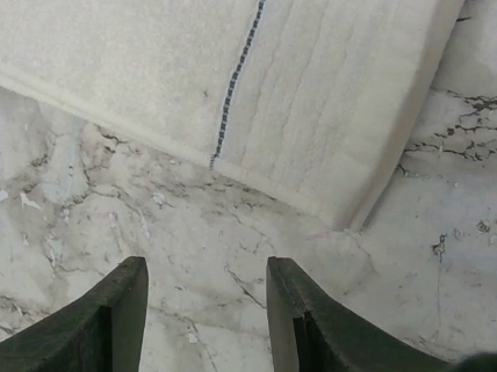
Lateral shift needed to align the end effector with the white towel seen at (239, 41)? 0.012 m to the right
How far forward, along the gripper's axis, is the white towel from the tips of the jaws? 0.111 m
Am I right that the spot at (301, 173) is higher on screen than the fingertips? yes
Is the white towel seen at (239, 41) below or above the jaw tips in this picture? above
